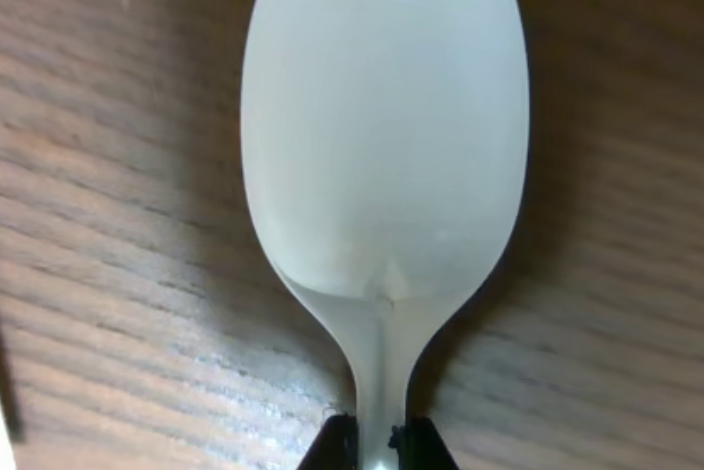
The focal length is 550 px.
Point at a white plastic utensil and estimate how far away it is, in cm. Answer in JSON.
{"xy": [385, 114], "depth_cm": 7.2}
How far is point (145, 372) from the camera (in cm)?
9.9
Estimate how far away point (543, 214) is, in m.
0.08
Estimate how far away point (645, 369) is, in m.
0.09
